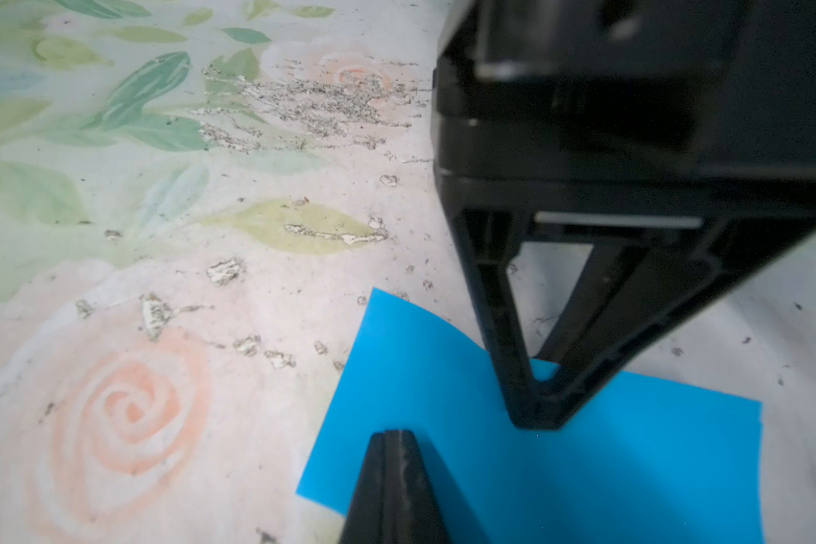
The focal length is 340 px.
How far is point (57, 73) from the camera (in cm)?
16.4
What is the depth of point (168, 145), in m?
0.15
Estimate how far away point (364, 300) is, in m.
0.12
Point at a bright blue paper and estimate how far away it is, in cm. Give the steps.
Location: (649, 470)
Endpoints: (335, 394), (760, 520)
Size in the image = sqrt((760 - 335)^2 + (520 - 394)^2) = 443 px
Actual size ≈ 13.3 cm
Distance = focal length * actual size / size in the image = 340 * 13.3 / 443 = 10.2 cm
